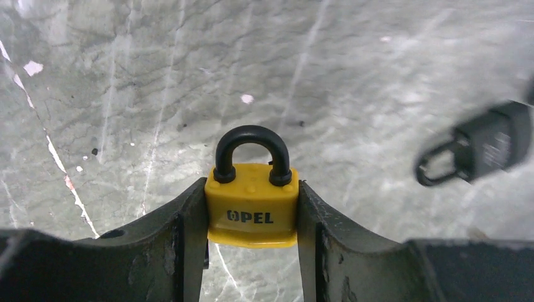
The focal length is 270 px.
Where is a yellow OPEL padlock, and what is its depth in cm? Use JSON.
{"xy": [250, 190], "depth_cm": 12.4}
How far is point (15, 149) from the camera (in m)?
0.153
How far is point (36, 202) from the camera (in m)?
0.170
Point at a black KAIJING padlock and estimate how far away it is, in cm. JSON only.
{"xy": [488, 146], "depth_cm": 20.6}
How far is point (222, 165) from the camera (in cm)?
12.4
